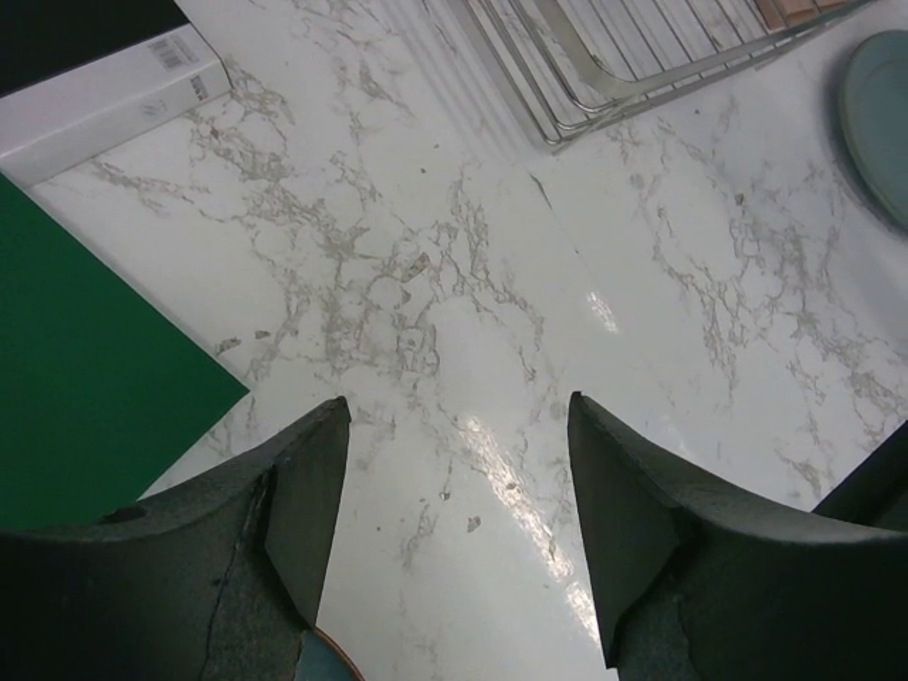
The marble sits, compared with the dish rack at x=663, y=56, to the left in the photo.
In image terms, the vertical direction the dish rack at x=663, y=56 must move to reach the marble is down.
